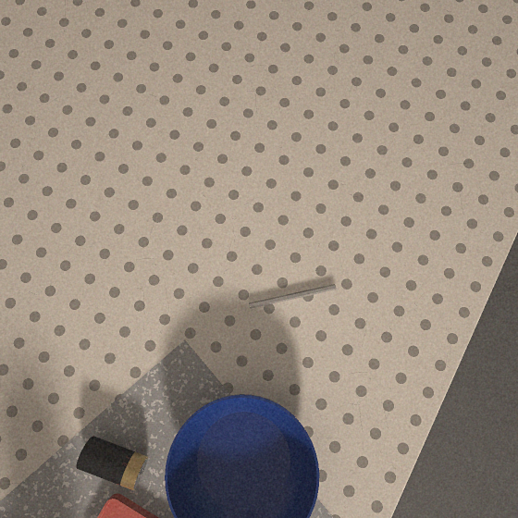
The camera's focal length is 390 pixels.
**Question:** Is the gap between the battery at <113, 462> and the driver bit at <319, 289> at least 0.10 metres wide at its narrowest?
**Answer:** Yes.

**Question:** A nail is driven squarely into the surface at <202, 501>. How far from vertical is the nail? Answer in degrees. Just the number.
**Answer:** 44

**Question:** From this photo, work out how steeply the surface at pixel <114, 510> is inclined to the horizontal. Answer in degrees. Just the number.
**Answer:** 0

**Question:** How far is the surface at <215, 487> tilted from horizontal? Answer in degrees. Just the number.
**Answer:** 0

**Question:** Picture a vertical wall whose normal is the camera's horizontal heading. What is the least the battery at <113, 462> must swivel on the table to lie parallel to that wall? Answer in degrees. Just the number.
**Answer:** 19

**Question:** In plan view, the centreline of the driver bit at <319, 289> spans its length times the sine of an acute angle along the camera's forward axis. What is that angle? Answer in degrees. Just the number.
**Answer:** 12

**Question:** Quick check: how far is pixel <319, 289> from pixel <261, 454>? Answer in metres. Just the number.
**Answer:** 0.15

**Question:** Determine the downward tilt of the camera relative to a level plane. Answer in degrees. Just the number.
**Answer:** 82

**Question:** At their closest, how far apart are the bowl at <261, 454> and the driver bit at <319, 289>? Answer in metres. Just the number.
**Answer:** 0.07

